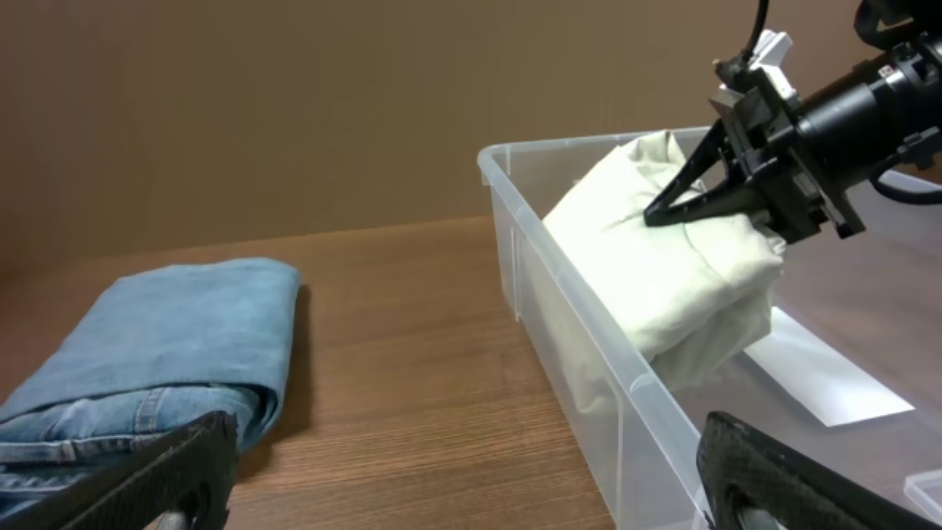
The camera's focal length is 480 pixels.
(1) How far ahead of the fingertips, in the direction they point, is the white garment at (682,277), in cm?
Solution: Around 16.5 centimetres
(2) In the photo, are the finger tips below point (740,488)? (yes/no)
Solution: No
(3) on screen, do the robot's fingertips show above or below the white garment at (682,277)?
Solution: Below
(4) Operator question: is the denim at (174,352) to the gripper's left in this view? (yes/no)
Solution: Yes
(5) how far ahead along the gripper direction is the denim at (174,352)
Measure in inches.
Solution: Around 7.9 inches
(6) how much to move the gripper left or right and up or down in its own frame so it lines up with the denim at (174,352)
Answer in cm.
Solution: Left: 21.0 centimetres / down: 12.8 centimetres
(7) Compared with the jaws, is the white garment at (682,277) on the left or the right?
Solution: Right
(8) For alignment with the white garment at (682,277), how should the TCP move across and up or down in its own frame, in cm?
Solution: Right: 11.6 centimetres / down: 5.0 centimetres
